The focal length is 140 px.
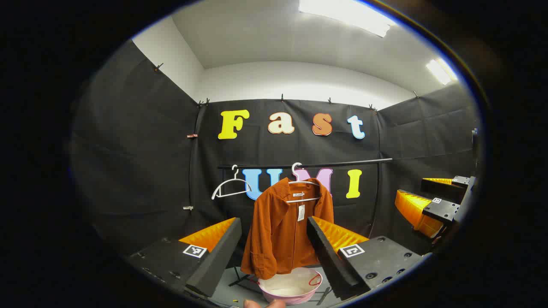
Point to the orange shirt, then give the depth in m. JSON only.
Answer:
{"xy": [284, 231], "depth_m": 0.575}

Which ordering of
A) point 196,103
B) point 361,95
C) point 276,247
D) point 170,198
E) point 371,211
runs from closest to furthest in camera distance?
point 276,247, point 170,198, point 371,211, point 196,103, point 361,95

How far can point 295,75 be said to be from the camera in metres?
1.669

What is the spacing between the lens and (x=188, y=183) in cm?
102.4

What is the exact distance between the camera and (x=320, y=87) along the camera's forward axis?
157.3 centimetres

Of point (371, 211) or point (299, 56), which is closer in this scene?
point (371, 211)

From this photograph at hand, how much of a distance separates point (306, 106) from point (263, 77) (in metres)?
1.013

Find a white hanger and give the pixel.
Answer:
[297, 181]

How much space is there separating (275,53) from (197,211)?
8.593 ft

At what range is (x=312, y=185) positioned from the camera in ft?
2.007

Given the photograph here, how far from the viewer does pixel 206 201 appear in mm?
1060

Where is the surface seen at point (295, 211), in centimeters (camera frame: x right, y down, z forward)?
(10.0, 29.5, 59.6)

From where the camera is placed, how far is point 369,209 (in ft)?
3.258

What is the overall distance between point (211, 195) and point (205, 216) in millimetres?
237

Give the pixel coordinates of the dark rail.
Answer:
[342, 163]

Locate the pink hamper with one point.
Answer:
[291, 286]

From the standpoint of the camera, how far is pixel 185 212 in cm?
89.5

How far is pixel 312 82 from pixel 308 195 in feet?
5.766

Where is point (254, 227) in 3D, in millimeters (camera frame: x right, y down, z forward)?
(-83, 343, 515)

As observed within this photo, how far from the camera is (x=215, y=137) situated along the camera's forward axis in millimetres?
1158
